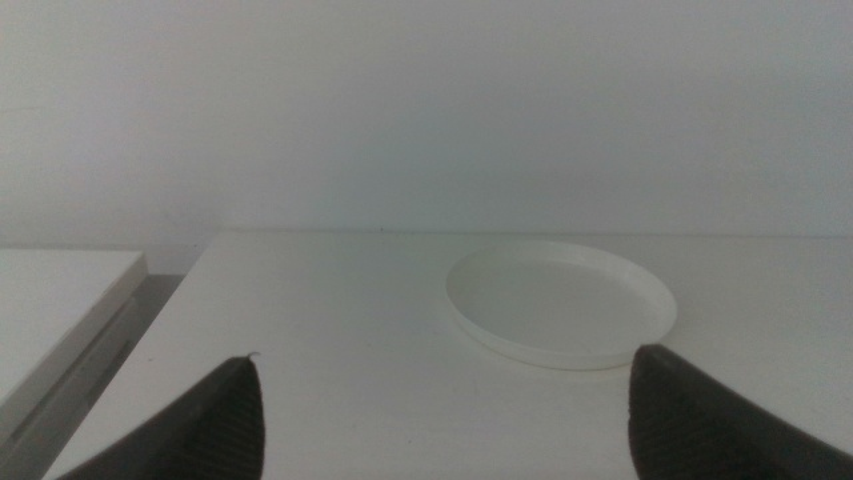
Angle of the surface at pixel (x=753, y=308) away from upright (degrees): 90
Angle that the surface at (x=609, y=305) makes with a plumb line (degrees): 90
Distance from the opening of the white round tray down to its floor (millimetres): 15
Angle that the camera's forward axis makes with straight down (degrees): 65
